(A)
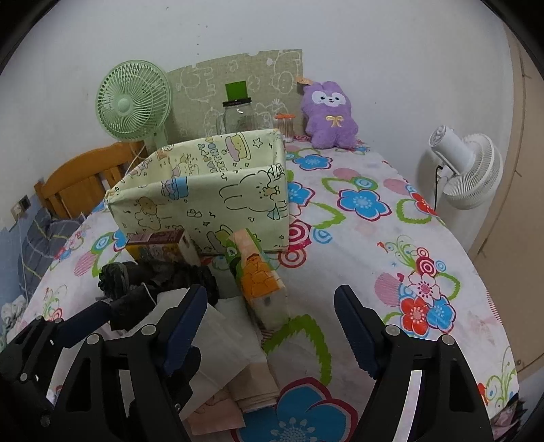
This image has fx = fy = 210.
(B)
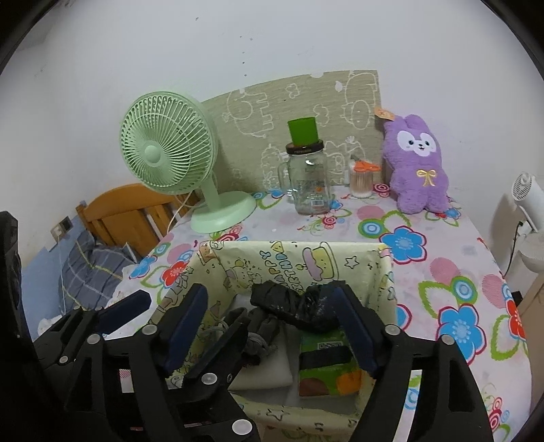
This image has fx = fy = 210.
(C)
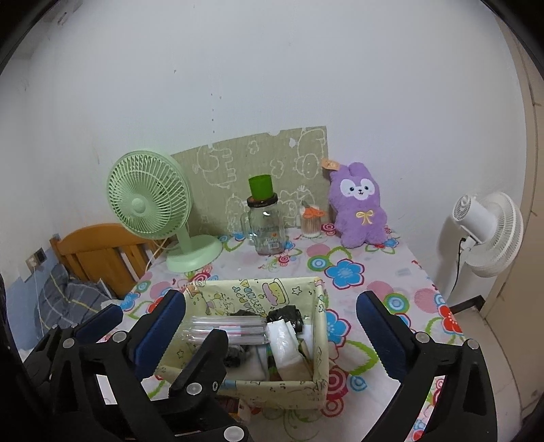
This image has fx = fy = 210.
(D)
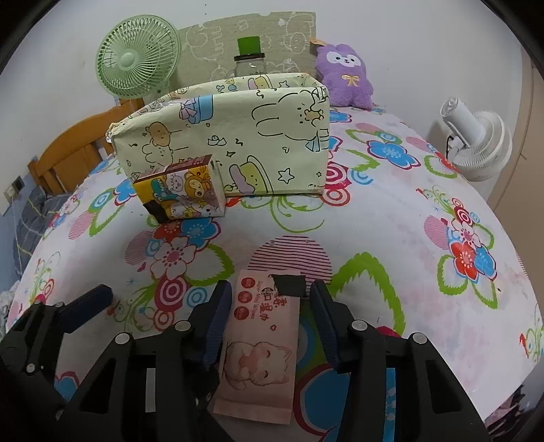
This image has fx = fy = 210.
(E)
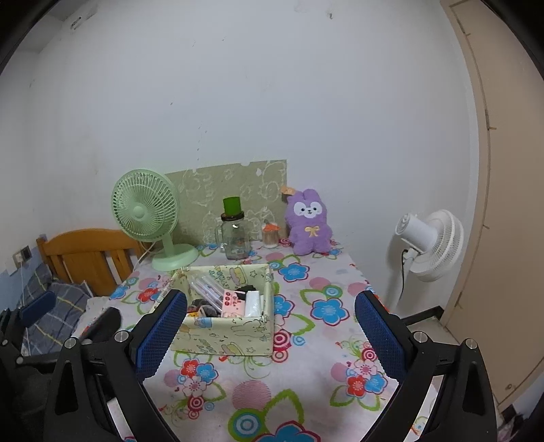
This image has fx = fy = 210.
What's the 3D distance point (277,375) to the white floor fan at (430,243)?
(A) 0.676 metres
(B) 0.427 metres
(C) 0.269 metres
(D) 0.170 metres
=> A
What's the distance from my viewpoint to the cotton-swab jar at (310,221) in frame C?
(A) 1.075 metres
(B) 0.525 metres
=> B
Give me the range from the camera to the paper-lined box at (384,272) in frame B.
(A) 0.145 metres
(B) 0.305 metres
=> A
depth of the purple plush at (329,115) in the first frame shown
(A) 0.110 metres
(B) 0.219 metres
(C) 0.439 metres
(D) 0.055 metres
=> C
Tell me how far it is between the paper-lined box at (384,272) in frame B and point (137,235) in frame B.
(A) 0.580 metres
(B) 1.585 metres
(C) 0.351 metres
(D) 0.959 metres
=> D
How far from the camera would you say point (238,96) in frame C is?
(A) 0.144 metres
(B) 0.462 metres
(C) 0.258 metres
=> B
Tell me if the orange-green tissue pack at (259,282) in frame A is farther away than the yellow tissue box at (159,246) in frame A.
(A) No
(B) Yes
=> A
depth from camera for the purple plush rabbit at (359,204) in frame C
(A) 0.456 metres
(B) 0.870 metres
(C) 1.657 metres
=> A
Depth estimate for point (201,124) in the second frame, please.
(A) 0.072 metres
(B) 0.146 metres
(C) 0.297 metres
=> C
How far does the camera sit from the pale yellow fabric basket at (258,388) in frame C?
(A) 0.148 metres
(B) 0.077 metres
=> A
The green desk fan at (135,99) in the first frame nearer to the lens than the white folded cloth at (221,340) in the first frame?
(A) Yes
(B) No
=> B
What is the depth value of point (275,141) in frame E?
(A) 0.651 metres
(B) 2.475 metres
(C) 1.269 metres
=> A
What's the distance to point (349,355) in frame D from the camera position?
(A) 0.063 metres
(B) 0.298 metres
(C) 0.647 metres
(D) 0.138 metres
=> A
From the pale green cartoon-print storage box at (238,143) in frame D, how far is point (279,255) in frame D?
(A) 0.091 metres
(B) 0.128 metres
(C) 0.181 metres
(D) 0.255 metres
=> A
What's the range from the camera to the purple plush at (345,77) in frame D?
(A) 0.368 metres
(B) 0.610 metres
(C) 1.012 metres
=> A
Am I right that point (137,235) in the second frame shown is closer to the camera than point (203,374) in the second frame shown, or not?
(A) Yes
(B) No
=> B
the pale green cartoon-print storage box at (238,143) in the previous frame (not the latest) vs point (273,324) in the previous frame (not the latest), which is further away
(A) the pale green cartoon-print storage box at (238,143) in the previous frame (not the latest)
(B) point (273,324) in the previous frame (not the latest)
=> A
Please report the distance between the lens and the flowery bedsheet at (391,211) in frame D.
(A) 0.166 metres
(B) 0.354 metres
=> A
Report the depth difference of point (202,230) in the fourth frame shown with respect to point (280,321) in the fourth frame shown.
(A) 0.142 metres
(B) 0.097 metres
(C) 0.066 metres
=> C
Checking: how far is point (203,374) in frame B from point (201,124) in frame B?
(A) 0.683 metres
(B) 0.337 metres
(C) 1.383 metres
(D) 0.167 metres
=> B
